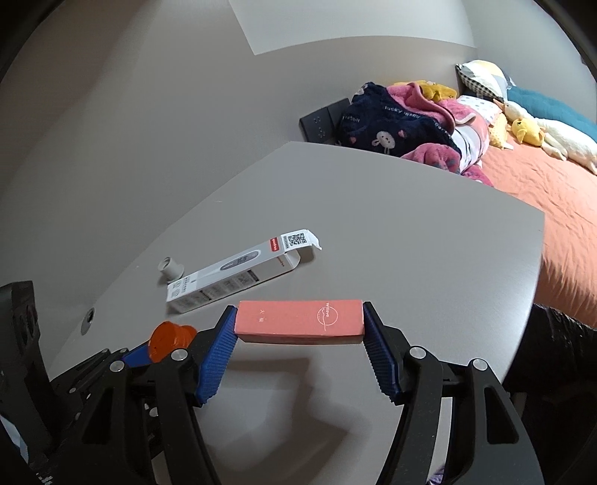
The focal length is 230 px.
Does the camera see the point at (322, 310) from a shorter distance than the point at (301, 393)? True or false?
true
What is the depth value of the point at (241, 119)?
0.385 m
Would you say the point at (303, 118) is behind the point at (289, 332), depth-wise, from the camera's view? True or false?
true
What's the z-distance of the point at (416, 191) from the camera?
0.235 m
How much distance separates the camera from the point at (188, 384)?
0.061 m
